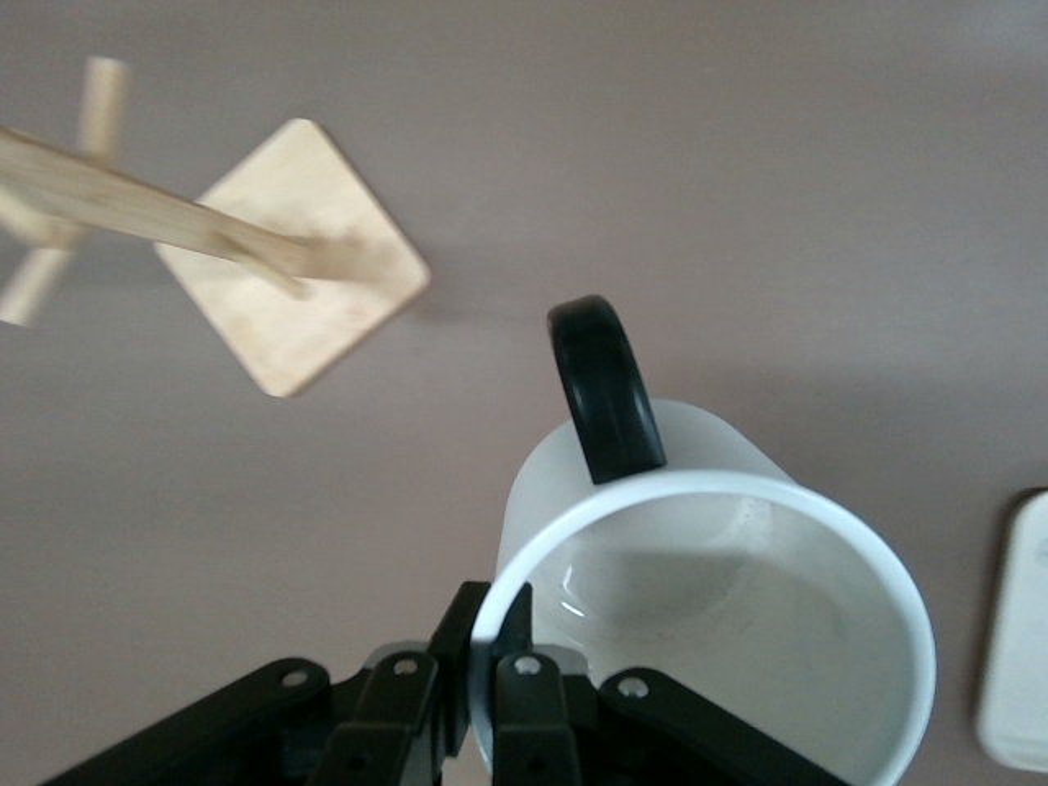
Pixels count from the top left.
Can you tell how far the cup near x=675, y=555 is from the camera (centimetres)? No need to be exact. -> Roughly 20 centimetres.
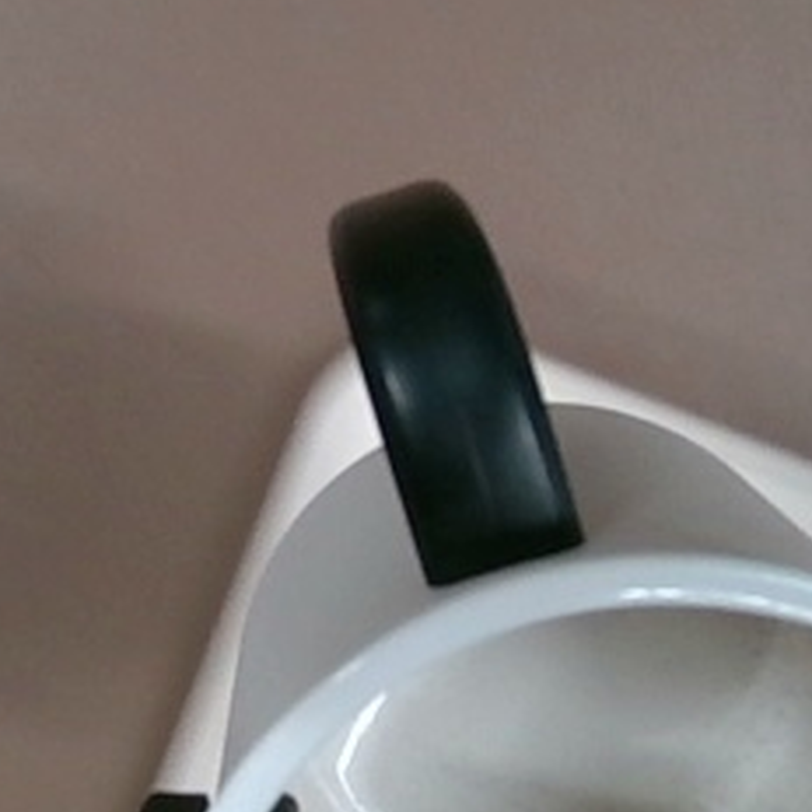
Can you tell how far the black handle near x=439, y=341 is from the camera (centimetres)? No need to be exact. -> Roughly 12 centimetres.
